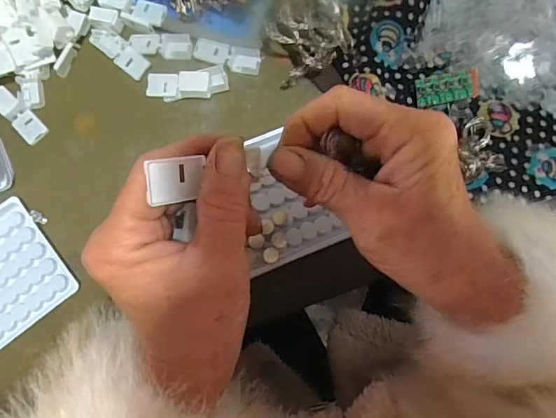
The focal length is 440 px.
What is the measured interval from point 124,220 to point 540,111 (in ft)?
1.105

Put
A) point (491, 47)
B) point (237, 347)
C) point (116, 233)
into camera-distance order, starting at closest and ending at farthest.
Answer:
point (116, 233) < point (237, 347) < point (491, 47)

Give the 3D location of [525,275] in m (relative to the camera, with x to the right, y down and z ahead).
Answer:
(0.114, 0.030, 0.204)

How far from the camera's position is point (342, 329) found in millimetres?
470

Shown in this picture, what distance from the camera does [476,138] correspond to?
1.154 feet

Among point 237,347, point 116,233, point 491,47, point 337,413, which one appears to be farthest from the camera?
point 491,47

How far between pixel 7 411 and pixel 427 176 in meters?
0.227

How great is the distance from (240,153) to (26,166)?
0.829 feet

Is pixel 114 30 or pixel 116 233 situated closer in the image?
pixel 116 233

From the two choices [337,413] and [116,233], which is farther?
[337,413]

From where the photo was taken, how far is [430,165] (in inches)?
7.46

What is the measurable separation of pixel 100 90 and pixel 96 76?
0.043ft

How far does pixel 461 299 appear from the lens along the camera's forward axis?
0.196 metres

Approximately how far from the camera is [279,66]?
37.8 centimetres

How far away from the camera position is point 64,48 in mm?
368

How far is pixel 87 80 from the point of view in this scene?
37.9 cm

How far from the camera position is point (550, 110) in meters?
0.357

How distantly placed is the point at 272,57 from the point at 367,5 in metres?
0.091

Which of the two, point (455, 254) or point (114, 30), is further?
point (114, 30)

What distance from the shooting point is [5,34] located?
1.162 feet

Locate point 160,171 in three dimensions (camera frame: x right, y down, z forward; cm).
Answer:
(-5.0, -1.6, 18.8)

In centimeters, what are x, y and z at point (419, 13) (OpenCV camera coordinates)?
(11.3, -15.7, 35.7)

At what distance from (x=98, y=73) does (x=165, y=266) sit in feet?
0.856
